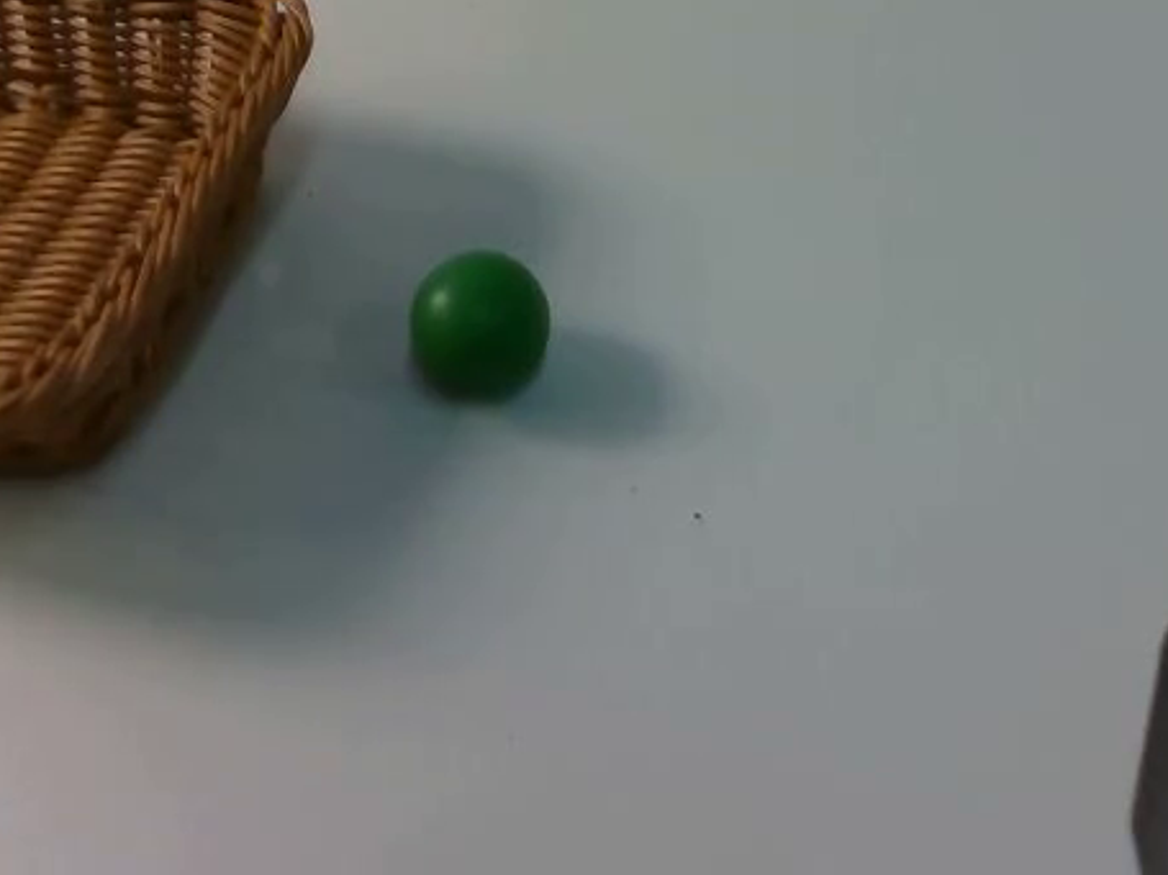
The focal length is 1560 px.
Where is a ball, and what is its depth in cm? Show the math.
Location: (481, 327)
Opposite edges: (480, 250), (480, 401)
Span in the image = 401 - 250 = 151 px
Physical span ≈ 4.7 cm
Depth = focal length × physical span / span in the image = 1560 × 4.7 / 151 = 48.6 cm
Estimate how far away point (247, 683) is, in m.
0.43
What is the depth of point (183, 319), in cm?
51.3
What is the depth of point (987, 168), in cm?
56.5
